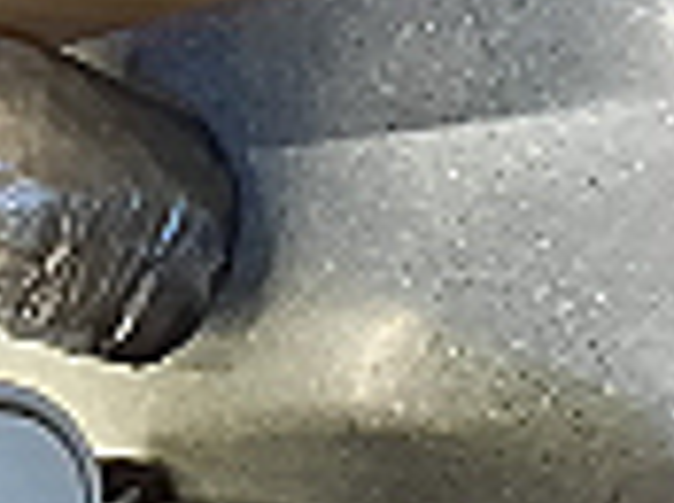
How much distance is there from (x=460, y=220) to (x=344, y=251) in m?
0.118

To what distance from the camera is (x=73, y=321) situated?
60.4 cm

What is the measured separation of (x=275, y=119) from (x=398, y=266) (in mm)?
188

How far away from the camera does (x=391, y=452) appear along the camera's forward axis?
24.36 inches

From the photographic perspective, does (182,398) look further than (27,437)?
Yes

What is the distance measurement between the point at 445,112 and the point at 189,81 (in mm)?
295

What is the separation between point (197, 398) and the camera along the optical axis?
2.484 ft

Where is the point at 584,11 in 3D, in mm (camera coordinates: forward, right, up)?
(490, 177, 172)

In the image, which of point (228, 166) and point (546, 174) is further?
point (228, 166)

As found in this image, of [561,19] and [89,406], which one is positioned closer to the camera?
[561,19]

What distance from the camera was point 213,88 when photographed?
70.4 cm

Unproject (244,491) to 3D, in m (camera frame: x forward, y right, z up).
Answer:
(0.729, -0.095, -0.249)

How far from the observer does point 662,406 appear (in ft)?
1.577

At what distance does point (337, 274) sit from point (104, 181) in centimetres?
21.2

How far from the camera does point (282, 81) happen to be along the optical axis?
0.651 m

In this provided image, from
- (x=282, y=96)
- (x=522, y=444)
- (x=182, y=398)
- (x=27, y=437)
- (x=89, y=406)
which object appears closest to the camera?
(x=27, y=437)

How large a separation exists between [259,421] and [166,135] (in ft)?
0.970

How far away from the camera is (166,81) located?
0.743 meters

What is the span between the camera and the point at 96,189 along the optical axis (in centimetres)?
56.7

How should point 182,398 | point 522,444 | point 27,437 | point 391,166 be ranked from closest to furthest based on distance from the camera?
1. point 27,437
2. point 522,444
3. point 391,166
4. point 182,398

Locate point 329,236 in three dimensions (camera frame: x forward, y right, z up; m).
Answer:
(0.636, -0.006, 0.014)

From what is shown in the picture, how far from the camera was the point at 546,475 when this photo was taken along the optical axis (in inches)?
21.05

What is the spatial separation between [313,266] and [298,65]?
0.185 m
